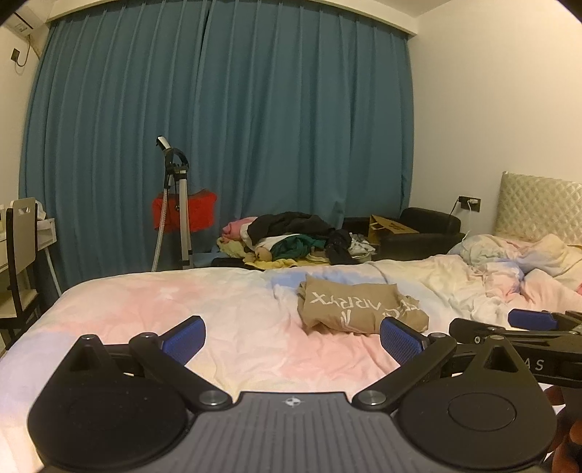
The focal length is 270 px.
Operator: Find the real distance, not the image one, between the tan shirt at 349,307 and the bed at 146,313. Reply in plain English.
Robot: I'd say 0.50 meters.
Operator: What's the distance from my viewpoint to the tan shirt at 349,307? Reply in plain English.
Robot: Roughly 0.62 meters from the viewpoint.
Operator: Depth reading at the crumpled duvet at 509,269? Reply in plain English.
Robot: Its depth is about 0.84 meters.
Operator: So how far away from us is the tripod stand at 184,212 in this picture? Reply in plain English.
Robot: 1.32 meters or so.
Operator: How far into the scene is the bed at 146,313, counting from the camera? Reply in plain English.
Robot: Approximately 0.59 meters.
Operator: So how far away from us is pixel 171,218 in this picture? Reply in plain English.
Robot: Around 1.48 meters.
Operator: Depth of pixel 400,311 from the viewer? Reply in plain English.
Robot: Pixel 400,311 sits about 0.64 meters away.
Operator: Distance of pixel 343,171 from the lens? Reply in plain English.
Robot: About 2.01 meters.
